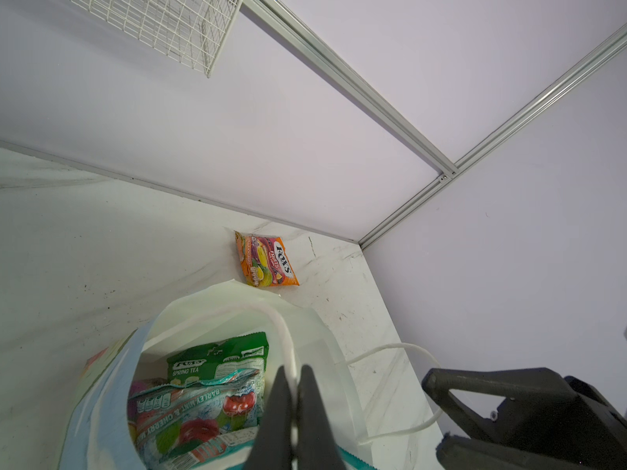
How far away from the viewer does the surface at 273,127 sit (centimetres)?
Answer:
Around 55.7cm.
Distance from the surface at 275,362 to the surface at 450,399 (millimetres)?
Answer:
Straight line: 186mm.
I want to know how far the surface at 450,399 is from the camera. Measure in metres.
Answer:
That's 0.180m.
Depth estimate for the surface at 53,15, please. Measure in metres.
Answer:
It's about 0.325m away.
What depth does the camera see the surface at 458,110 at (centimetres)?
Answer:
Depth: 68.8cm.
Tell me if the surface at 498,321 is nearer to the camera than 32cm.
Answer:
No
